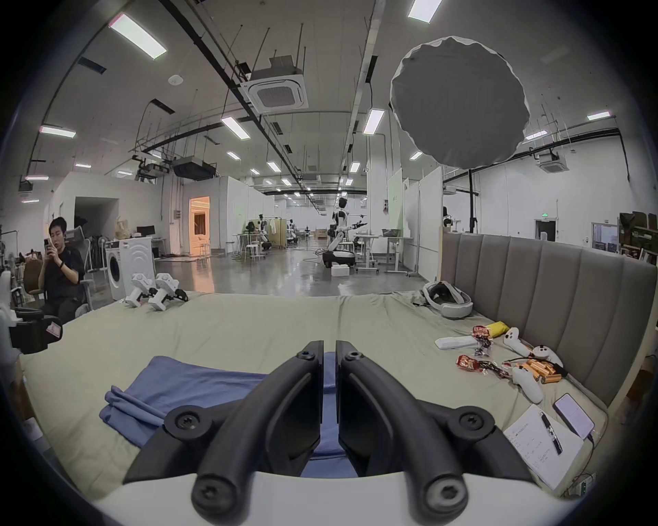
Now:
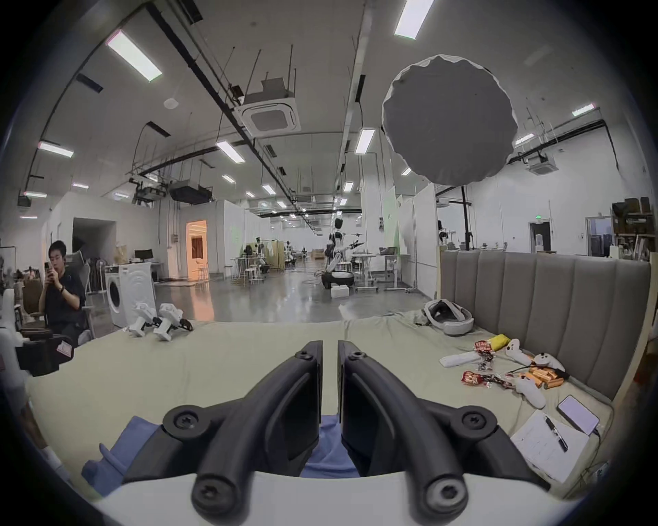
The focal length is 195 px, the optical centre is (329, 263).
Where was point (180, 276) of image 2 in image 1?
[182, 252]
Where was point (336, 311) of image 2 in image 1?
[335, 289]
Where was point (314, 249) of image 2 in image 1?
[318, 228]
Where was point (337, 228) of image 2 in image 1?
[341, 207]
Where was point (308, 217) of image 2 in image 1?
[313, 196]
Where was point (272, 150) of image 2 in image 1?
[278, 127]
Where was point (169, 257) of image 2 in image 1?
[171, 233]
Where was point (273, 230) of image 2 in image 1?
[277, 208]
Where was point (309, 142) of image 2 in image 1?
[316, 121]
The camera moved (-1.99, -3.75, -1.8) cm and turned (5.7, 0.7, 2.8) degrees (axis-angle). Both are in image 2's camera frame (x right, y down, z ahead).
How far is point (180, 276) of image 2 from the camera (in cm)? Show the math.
Match in image 1: (182, 252)
Lens distortion: too large to triangulate
Depth by eye ≈ 628.7 cm
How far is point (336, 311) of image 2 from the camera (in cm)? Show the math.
Match in image 1: (335, 289)
Lens distortion: small
With the camera's turn undone = (335, 289) rotated by (-5.7, -0.7, -2.8) degrees = (334, 309)
Parallax in x = 334 − 336 = -2 px, too small to triangulate
Depth by eye ≈ 288.8 cm
